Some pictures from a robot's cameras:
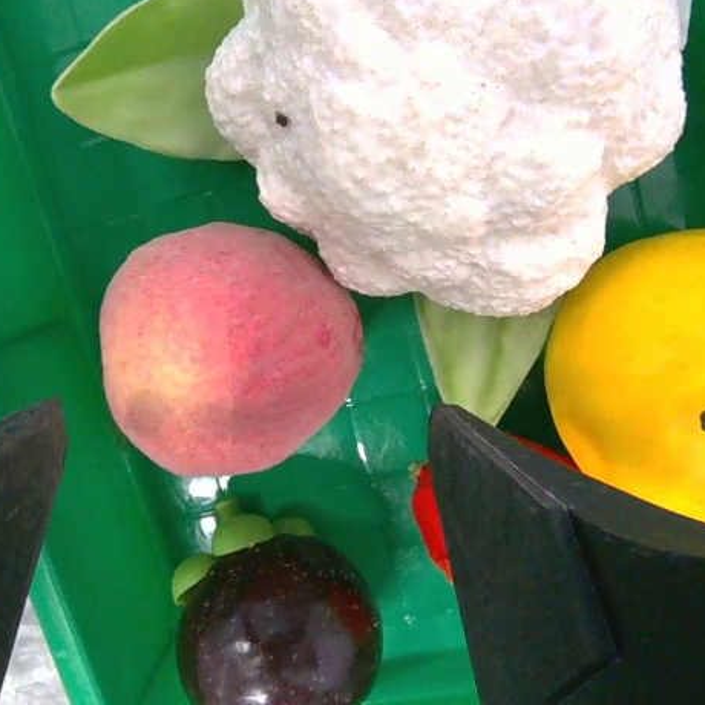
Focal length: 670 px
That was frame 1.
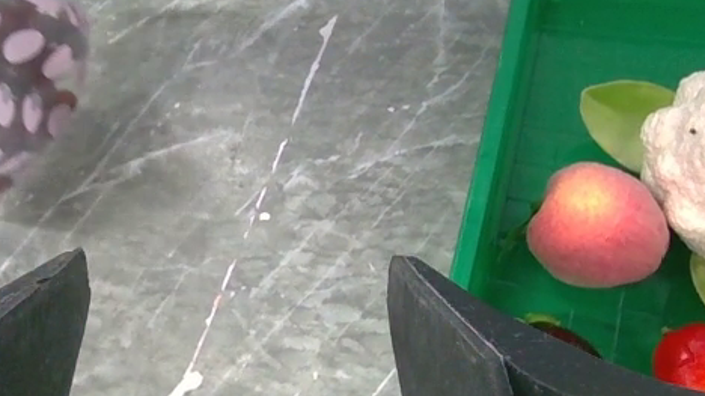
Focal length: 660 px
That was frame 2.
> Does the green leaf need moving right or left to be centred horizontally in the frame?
Left.
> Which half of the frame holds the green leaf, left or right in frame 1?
Left.
